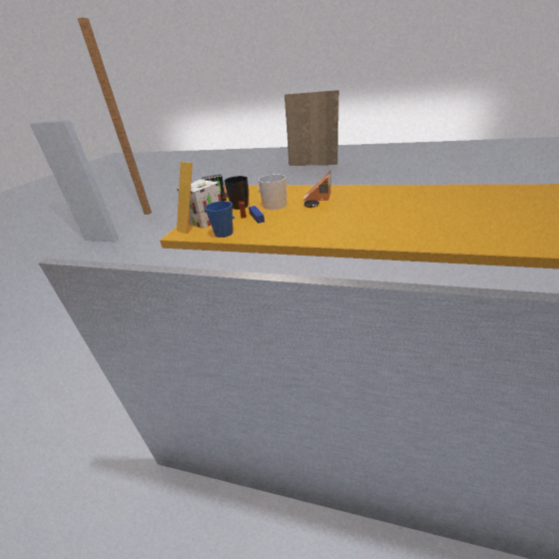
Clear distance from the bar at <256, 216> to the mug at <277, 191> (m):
0.04m
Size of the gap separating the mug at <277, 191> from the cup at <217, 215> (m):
0.17m
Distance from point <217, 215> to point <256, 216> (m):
0.15m
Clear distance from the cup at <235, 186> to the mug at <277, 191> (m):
0.04m
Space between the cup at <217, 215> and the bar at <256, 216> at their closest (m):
0.08m
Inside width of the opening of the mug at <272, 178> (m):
0.09m
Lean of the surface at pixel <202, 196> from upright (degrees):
0°
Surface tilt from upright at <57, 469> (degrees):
90°
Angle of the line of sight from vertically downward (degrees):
56°
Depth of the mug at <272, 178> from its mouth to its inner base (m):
0.09m
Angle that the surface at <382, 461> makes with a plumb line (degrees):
0°
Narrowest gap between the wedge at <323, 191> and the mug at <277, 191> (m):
0.06m
